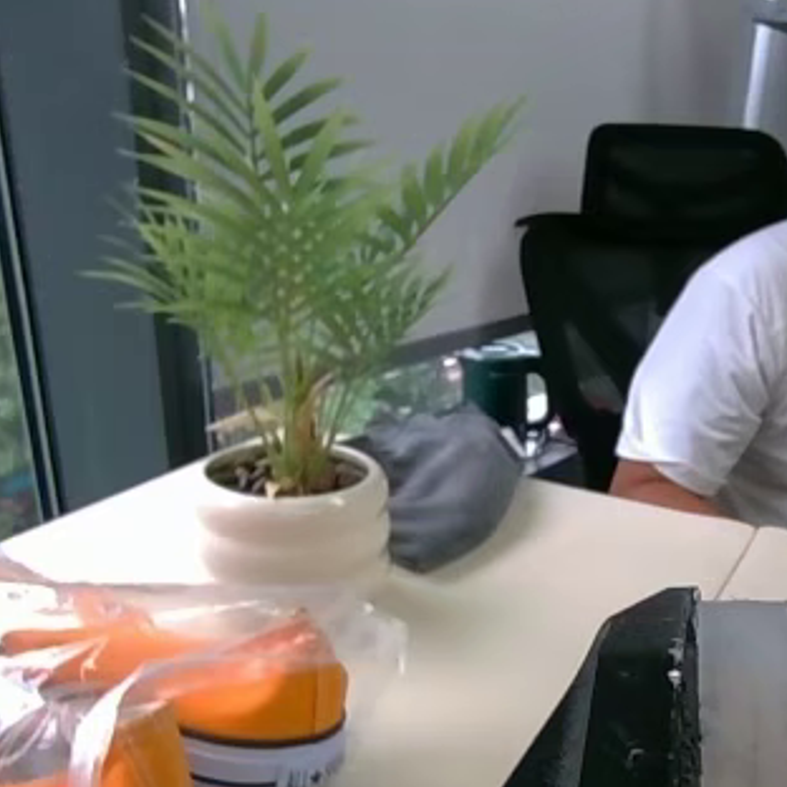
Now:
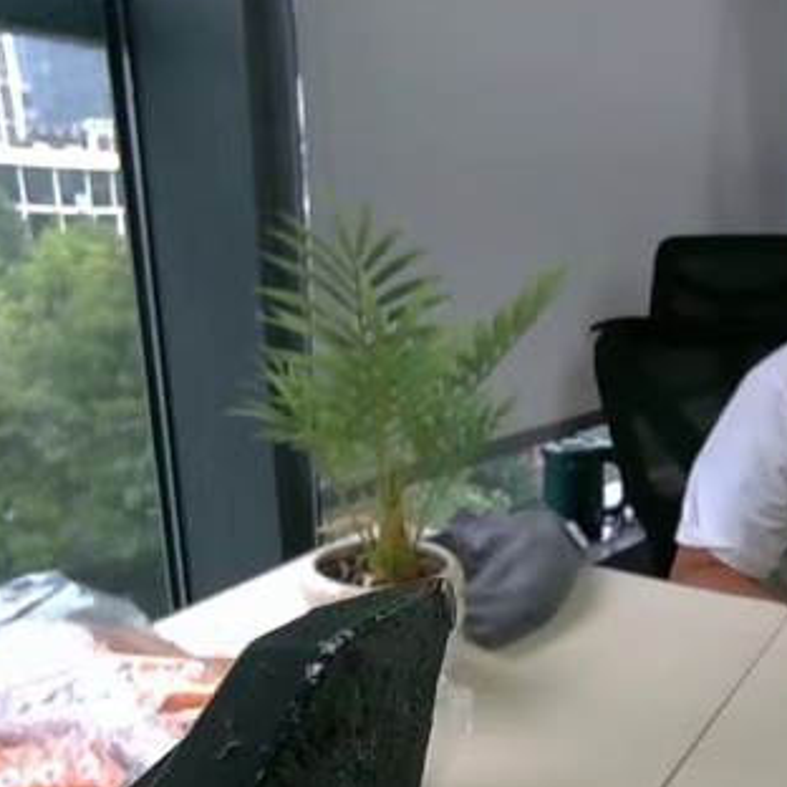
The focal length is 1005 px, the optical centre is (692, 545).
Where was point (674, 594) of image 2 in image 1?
[624, 509]
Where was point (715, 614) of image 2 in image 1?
[671, 533]
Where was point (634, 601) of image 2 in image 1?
[581, 517]
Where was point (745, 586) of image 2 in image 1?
[693, 503]
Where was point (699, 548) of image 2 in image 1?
[642, 462]
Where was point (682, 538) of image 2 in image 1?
[623, 451]
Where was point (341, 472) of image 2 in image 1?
[235, 356]
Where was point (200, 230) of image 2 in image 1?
[56, 80]
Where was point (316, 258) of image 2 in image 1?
[198, 84]
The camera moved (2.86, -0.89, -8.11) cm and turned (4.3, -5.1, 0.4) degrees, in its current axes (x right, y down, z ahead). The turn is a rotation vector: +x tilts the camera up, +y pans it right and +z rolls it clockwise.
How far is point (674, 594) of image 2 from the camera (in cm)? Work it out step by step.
Same point in image 1: (624, 509)
Lens distortion: small
Corrected for the turn = (624, 509) rotated by (-4.3, 5.1, -0.4) degrees = (714, 585)
Disparity in x = 714 - 674 = 40 px
Pixels from centre = 714 - 692 = 22 px
Depth = (focal length * move right - pixels from centre * move ahead) / disparity = (1005 * 2.86 - 22 * (-8.11)) / 40 = (2874.3 - (-178.42)) / 40 = 3052.72 / 40 = 76.3 cm
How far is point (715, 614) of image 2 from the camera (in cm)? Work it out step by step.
Same point in image 1: (671, 533)
Lens distortion: small
Corrected for the turn = (671, 533) rotated by (-4.3, 5.1, -0.4) degrees = (761, 608)
Disparity in x = 761 - 715 = 46 px
Pixels from centre = 761 - 692 = 69 px
Depth = (focal length * move right - pixels from centre * move ahead) / disparity = (1005 * 2.86 - 69 * (-8.11)) / 46 = (2874.3 - (-559.59)) / 46 = 3433.89 / 46 = 74.6 cm
